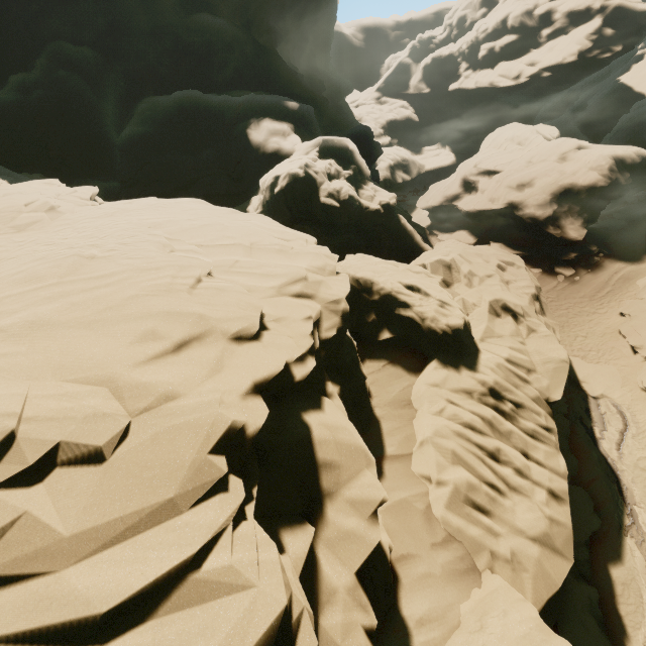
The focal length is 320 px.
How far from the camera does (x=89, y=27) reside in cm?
2566

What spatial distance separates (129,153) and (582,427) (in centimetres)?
3232

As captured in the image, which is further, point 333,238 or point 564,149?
point 564,149

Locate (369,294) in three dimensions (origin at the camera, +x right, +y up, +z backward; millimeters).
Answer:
(1928, 1181, -13266)

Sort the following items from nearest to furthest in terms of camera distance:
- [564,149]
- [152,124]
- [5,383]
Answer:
1. [5,383]
2. [152,124]
3. [564,149]

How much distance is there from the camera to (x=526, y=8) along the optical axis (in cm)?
4116

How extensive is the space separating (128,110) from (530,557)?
37.9 meters

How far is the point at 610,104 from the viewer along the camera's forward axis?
53.8 m

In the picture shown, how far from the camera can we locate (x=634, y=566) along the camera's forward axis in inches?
418

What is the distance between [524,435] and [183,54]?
3932 cm

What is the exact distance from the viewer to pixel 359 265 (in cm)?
1409

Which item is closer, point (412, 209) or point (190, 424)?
point (190, 424)

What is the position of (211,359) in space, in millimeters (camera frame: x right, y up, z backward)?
(-2184, -721, -6324)

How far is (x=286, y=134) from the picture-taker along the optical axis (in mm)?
23594

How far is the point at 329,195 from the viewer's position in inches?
693

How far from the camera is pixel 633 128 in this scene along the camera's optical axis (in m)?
38.8

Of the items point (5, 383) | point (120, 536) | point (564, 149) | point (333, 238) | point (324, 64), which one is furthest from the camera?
point (324, 64)

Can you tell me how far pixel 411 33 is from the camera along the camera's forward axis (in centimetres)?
7788

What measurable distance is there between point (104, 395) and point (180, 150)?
25.1 metres

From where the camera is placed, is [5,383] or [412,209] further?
[412,209]

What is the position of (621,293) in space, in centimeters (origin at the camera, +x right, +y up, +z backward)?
(1938, 193, -2098)

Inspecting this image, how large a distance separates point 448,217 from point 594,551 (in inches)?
1108

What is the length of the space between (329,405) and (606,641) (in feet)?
34.0
